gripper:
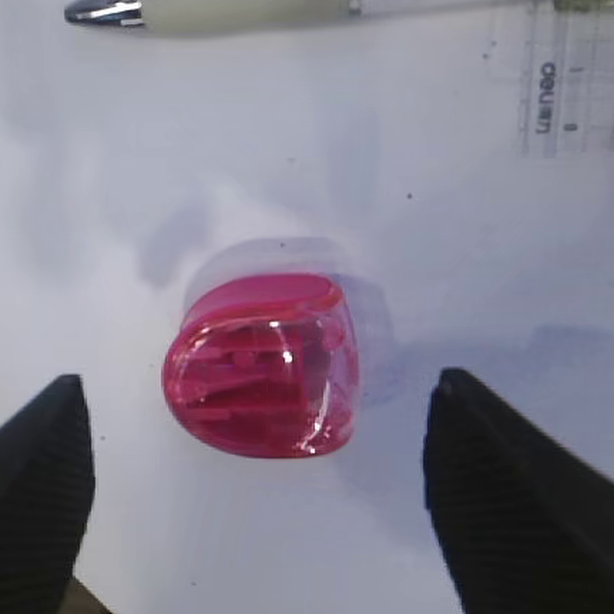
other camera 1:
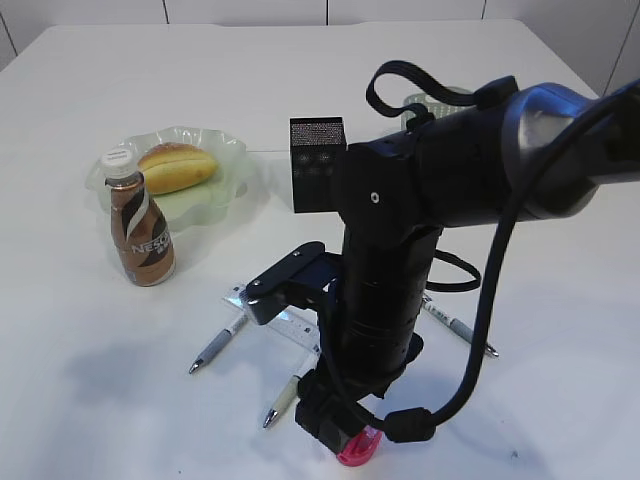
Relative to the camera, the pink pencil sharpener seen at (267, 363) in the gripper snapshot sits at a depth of 5.6in.
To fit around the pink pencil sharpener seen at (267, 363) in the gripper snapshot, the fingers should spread 1.6in.
